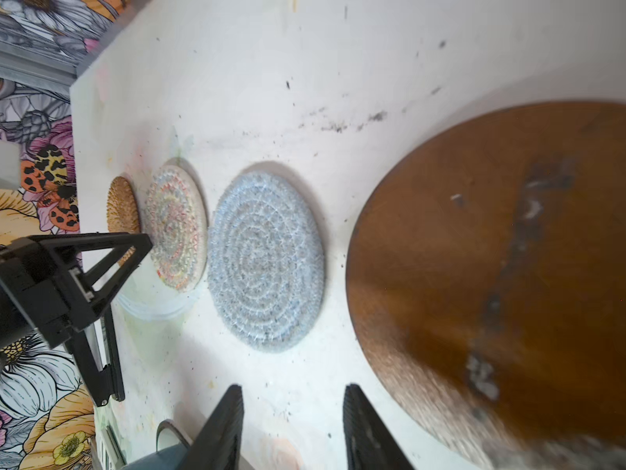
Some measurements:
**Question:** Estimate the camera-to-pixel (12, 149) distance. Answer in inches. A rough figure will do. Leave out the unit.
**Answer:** 7

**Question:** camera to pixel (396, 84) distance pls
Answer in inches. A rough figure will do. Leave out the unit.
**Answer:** 4

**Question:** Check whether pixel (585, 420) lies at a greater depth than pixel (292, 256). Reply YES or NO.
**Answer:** NO

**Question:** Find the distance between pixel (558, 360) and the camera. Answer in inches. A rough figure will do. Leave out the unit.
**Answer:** 3

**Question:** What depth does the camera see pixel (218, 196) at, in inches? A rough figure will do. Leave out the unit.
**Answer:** 8

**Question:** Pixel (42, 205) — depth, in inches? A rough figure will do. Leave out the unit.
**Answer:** 18

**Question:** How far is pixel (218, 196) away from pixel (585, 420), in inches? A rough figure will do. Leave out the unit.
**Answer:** 8

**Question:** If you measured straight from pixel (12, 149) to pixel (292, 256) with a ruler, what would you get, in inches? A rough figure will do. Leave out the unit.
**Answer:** 9

